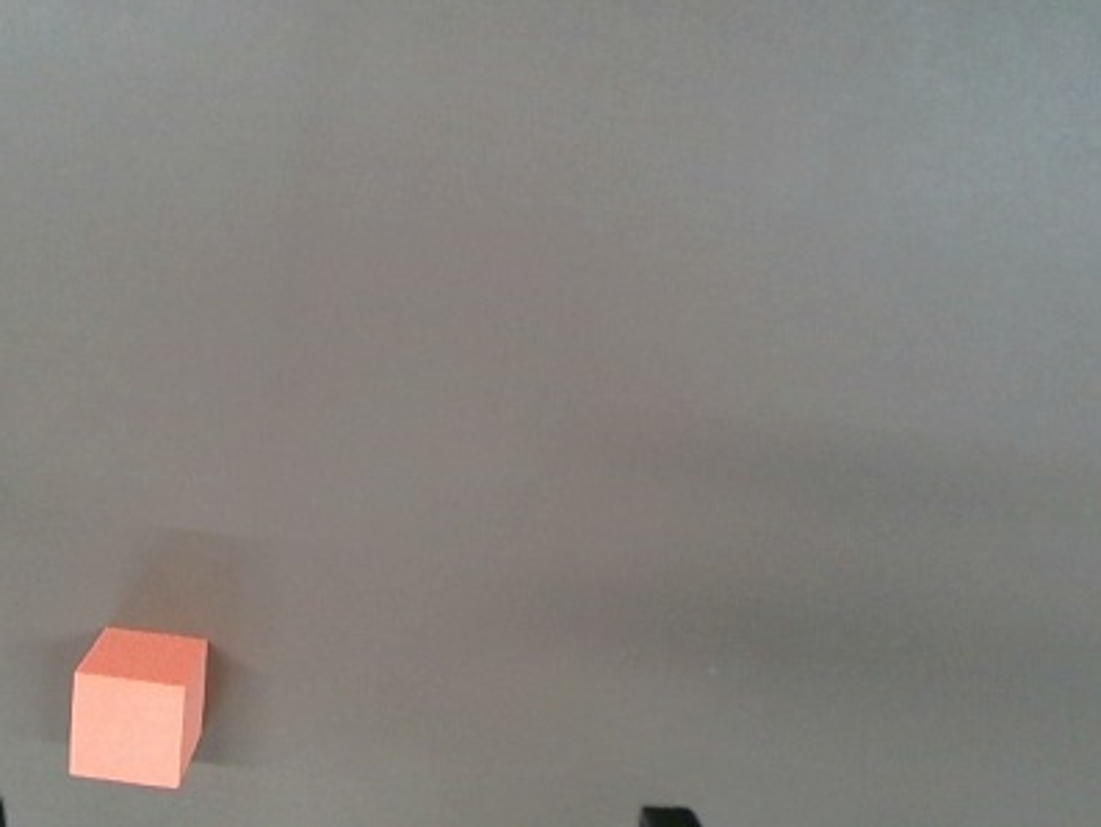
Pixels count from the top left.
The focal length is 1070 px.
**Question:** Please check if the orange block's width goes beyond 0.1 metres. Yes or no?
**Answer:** No.

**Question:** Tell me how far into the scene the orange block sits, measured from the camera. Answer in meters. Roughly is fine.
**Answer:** 0.57

